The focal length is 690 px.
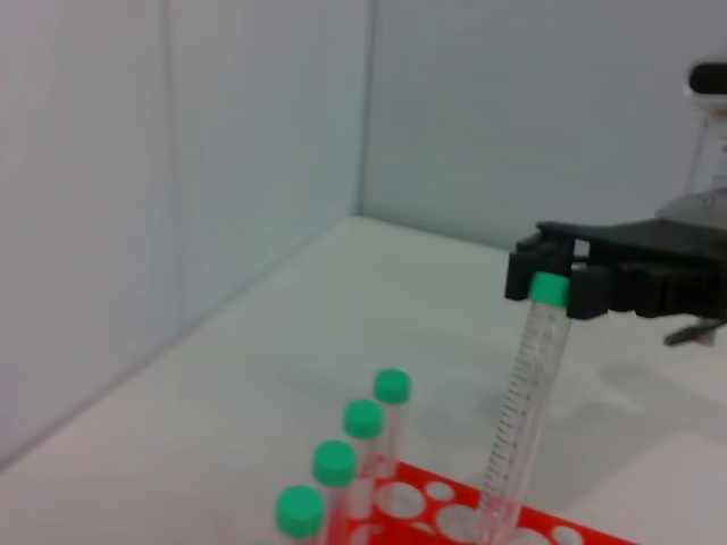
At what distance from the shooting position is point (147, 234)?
21.12 inches

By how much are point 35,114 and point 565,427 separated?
17.35 inches

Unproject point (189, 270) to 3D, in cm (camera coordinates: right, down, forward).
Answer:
(-14.5, -0.4, 60.3)

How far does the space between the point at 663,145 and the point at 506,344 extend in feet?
1.000

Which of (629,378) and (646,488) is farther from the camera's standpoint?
(629,378)

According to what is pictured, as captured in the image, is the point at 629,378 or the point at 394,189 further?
the point at 394,189

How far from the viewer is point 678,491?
502 millimetres

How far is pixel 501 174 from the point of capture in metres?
0.847

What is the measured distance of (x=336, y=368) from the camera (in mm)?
601

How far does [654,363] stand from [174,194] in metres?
0.463

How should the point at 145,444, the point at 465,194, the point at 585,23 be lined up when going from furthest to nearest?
the point at 465,194 → the point at 585,23 → the point at 145,444

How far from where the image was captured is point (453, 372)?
24.10 inches

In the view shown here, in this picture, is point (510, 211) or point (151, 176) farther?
point (510, 211)

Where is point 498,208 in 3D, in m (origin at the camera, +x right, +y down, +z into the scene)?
(0.178, -0.084, 0.866)

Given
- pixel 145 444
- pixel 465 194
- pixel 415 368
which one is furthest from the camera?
pixel 465 194

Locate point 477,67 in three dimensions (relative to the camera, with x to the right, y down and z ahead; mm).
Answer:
(141, -241, 804)

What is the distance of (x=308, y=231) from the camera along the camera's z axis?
0.813m

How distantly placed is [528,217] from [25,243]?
0.599m

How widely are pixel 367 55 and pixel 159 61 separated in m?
0.383

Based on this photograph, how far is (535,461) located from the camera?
1.695ft

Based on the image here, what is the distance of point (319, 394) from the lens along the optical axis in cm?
56.5

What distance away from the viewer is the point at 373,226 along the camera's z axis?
0.904 metres

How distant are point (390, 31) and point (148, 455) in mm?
566
